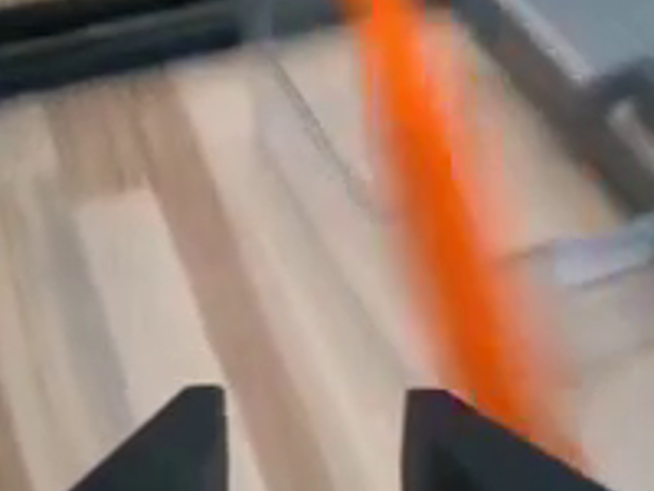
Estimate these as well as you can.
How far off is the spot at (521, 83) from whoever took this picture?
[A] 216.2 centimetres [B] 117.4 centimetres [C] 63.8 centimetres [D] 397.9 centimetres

[C] 63.8 centimetres

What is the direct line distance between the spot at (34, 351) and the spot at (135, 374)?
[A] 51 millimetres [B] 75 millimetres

[A] 51 millimetres

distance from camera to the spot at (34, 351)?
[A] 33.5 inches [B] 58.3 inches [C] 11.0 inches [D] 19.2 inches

[D] 19.2 inches

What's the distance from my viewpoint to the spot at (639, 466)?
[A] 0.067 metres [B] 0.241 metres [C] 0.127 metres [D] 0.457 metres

[D] 0.457 metres

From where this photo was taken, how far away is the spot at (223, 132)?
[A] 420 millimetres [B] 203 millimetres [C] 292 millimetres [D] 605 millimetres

[D] 605 millimetres

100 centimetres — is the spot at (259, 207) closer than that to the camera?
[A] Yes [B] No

[A] Yes

